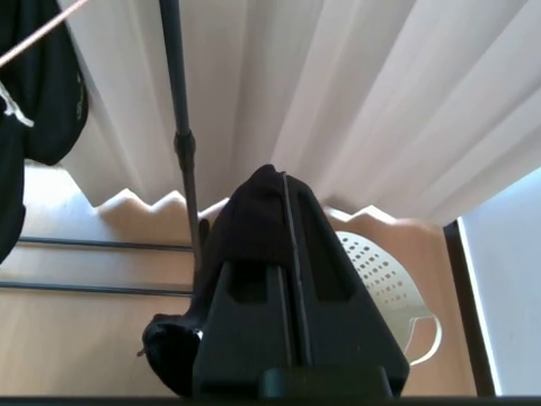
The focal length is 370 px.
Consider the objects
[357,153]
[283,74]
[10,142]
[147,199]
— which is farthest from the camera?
[147,199]

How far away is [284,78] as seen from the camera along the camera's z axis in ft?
2.482

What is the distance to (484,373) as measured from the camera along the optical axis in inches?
48.24

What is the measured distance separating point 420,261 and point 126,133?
3.763 feet

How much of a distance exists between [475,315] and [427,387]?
299 mm

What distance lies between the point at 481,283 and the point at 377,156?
0.646m

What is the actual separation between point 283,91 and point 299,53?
0.110m

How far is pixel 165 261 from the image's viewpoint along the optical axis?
49.26 inches

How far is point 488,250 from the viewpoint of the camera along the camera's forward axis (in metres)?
1.260

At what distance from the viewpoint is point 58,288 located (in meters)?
1.153

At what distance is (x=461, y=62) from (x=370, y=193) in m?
0.609

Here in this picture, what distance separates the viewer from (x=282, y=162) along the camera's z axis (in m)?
1.083

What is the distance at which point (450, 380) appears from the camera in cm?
124.2

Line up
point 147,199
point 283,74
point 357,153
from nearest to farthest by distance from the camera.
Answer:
point 283,74 → point 357,153 → point 147,199

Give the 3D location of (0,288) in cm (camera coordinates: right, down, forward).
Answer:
(-88.6, 28.0, 112.2)

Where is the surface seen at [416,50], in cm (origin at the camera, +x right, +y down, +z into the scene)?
(26.5, -27.9, 67.1)

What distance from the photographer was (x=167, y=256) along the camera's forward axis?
1260 mm

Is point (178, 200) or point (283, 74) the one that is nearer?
point (283, 74)

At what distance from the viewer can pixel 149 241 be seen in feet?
4.179

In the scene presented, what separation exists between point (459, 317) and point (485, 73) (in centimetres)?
95.1

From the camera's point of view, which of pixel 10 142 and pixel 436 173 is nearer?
pixel 10 142

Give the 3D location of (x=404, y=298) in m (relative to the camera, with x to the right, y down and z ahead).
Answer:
(0.391, 0.280, 1.082)

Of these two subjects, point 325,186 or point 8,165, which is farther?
point 325,186
